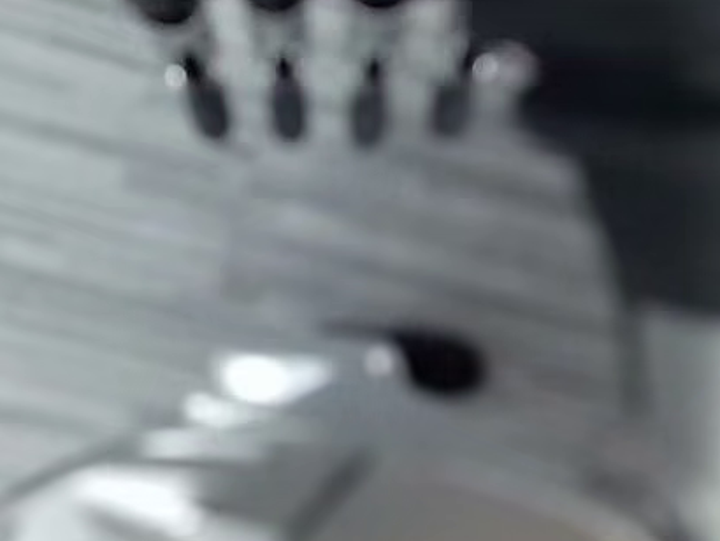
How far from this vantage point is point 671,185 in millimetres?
120

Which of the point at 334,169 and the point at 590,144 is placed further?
the point at 334,169

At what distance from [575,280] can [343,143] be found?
0.275 meters

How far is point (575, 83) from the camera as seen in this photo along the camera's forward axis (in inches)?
4.48

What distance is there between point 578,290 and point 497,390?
0.135 meters

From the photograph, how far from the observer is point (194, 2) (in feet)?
0.320

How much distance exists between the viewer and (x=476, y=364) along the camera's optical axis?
0.547m

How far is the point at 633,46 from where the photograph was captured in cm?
10.1

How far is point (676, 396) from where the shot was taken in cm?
17.0

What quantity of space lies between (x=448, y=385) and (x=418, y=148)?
0.239 meters

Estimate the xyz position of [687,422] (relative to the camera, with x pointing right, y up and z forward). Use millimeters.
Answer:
(103, -48, 174)

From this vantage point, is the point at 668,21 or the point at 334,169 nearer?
the point at 668,21

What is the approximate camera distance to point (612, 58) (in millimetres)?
105

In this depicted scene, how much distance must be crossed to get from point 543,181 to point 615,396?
0.235m

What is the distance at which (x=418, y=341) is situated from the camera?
539 mm

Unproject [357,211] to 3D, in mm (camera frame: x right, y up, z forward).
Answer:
(-3, 57, 545)

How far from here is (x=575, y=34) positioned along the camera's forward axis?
0.343 ft

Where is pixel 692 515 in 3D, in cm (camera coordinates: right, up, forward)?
(12.3, -9.1, 20.1)

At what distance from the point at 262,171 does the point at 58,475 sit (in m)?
0.332

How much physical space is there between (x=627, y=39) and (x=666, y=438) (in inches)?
5.57

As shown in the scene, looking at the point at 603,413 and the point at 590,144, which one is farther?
the point at 603,413
